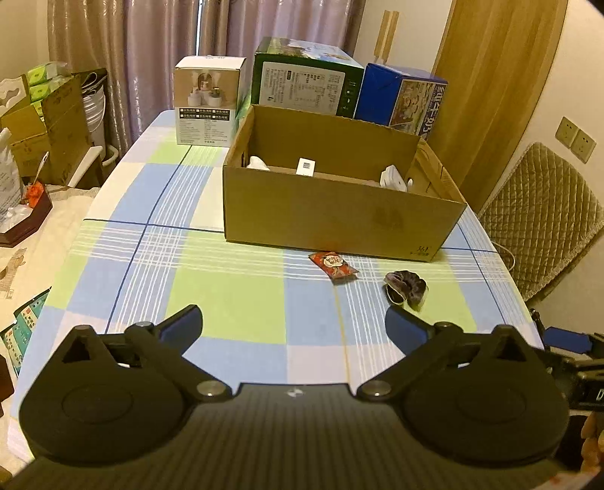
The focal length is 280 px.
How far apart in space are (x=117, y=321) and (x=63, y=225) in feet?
2.27

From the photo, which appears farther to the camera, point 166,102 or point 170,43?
point 166,102

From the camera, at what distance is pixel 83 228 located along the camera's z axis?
377mm

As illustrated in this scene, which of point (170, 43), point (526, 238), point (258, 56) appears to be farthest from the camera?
point (170, 43)

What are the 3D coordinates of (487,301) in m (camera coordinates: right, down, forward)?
(0.337, 0.108, 0.400)

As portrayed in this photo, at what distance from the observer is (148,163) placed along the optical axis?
20.24 inches

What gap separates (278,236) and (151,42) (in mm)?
1479

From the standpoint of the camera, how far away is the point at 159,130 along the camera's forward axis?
2.008 feet

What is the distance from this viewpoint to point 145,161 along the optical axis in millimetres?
519

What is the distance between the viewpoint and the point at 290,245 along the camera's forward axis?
1.358 ft

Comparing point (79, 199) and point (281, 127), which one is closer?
point (281, 127)

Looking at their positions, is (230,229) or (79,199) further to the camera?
(79,199)

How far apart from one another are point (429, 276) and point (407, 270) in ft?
0.13

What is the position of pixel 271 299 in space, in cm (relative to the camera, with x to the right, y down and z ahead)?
(-3.0, 7.7, 35.5)

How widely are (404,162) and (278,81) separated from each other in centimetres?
29.8

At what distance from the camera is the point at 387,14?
2.662 feet

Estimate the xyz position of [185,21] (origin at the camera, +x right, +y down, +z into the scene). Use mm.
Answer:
(-562, -1121, 1043)

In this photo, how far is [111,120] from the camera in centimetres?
132.4

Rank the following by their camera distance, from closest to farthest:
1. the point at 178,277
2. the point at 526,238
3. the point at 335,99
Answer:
the point at 178,277
the point at 335,99
the point at 526,238

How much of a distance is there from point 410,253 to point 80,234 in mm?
544

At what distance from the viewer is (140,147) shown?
552 mm

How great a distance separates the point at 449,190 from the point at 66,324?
0.58 metres

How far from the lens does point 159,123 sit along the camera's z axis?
64.3 centimetres
